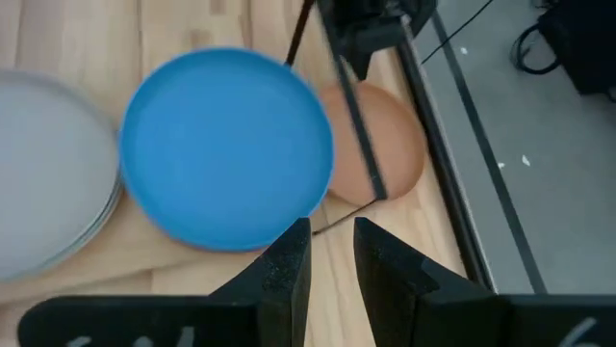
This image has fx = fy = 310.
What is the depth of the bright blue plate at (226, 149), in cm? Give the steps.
True size ≈ 19.7 cm
Edge pixels: (119, 149), (332, 149)
Size in the image = 332 − 119 = 213 px
Distance = focal length × true size ÷ size in the image = 310 × 19.7 ÷ 213 = 28.7 cm
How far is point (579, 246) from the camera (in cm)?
156.7
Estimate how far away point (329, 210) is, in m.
0.41
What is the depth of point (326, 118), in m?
0.33
